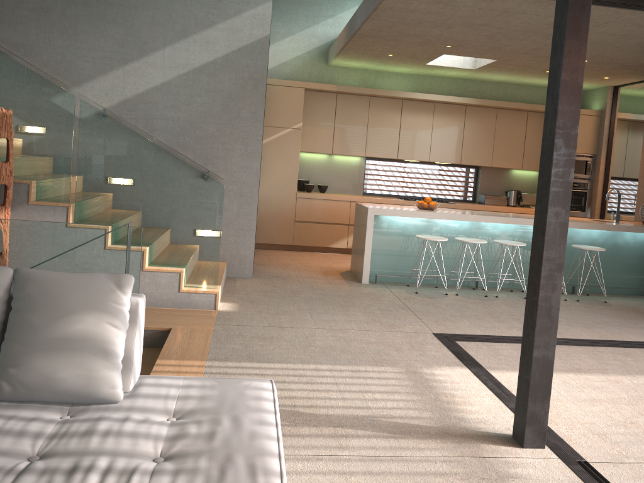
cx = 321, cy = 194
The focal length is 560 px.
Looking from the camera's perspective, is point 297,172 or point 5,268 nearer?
point 5,268

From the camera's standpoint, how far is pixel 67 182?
15.7 feet

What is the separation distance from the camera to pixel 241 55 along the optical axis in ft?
20.3

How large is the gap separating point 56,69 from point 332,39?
4.40 metres

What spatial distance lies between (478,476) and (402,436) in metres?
0.44

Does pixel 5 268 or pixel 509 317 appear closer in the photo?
pixel 5 268

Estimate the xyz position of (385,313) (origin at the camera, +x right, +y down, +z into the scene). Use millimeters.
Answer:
(601, 1128, 5286)

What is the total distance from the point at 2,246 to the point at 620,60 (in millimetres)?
7032

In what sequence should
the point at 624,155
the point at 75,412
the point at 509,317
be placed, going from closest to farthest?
the point at 75,412, the point at 509,317, the point at 624,155

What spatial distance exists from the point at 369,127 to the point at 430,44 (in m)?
2.06

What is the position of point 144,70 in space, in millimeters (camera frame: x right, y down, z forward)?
(-1938, -1366, 6085)

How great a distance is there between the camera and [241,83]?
6223 mm

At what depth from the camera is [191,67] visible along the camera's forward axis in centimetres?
614

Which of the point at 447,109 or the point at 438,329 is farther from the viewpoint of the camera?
the point at 447,109

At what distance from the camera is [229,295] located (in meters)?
5.51

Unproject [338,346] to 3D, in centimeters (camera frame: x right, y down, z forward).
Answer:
(13, 115, 421)

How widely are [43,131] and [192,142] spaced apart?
68.0 inches

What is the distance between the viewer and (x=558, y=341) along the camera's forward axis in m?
4.83

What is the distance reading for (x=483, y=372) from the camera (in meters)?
3.90

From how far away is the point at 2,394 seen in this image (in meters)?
2.08

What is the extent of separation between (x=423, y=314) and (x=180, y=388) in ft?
11.2

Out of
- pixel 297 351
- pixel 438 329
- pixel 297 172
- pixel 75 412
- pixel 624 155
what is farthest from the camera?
pixel 624 155

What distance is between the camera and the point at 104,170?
4830 mm
